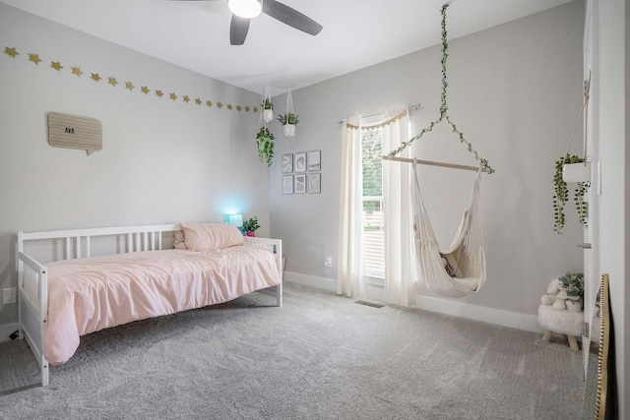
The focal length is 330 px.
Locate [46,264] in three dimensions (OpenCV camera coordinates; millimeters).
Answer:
(-2143, 433, 2658)

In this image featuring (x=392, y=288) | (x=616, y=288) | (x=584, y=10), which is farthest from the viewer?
(x=392, y=288)

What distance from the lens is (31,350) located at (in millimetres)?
2359

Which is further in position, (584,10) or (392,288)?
(392,288)

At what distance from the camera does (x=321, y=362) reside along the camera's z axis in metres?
2.19

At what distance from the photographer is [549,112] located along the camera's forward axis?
2.62 meters

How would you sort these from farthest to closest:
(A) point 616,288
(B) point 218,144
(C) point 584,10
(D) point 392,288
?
(B) point 218,144, (D) point 392,288, (C) point 584,10, (A) point 616,288

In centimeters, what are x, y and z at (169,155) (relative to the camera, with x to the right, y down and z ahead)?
(-158, -59, 361)

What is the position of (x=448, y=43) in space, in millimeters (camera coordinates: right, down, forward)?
(1259, -1570, 3141)

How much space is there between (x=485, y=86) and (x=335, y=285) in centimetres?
259

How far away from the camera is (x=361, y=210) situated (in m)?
3.74

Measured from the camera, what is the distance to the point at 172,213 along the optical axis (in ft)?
12.0

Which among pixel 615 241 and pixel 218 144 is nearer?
pixel 615 241

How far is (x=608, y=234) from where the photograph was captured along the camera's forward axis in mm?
1076

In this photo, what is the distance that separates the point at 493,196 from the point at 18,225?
12.8 feet

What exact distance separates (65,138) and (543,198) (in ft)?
13.1

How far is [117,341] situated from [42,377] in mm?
612

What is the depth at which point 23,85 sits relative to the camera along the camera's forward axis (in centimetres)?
265

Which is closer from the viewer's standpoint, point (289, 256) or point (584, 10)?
point (584, 10)

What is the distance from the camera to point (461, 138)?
2.74m

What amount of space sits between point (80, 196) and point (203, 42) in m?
1.80

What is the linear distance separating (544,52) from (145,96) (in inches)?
144

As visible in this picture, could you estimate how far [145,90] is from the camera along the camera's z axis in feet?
11.1
